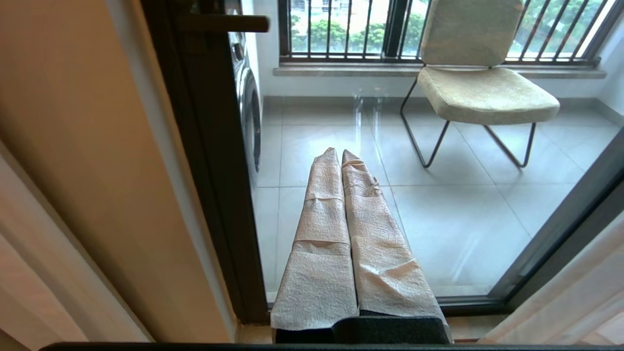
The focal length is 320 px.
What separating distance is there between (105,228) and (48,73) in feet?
1.035

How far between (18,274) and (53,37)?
0.362m

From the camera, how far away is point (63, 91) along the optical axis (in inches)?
16.94

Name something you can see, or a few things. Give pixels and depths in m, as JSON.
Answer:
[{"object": "dark door handle", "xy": [224, 23], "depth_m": 0.398}]

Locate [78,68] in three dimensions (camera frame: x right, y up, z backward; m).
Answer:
(-0.308, 0.152, -0.411)

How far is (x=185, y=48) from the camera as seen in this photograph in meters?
0.473

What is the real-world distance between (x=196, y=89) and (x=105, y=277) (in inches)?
18.29

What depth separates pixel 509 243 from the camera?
138.5cm

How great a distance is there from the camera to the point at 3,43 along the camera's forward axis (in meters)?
0.385

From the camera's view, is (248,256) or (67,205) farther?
(248,256)

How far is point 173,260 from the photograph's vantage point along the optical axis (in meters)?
0.693

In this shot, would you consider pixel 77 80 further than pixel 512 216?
No

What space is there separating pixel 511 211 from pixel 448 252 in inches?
16.76

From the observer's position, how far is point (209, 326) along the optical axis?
916mm

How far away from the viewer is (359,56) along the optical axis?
2.001 metres

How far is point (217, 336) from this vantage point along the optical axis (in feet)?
3.161

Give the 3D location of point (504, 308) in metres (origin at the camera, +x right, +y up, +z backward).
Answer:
(0.684, -0.445, -1.132)

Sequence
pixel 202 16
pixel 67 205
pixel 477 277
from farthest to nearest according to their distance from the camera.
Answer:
1. pixel 477 277
2. pixel 67 205
3. pixel 202 16
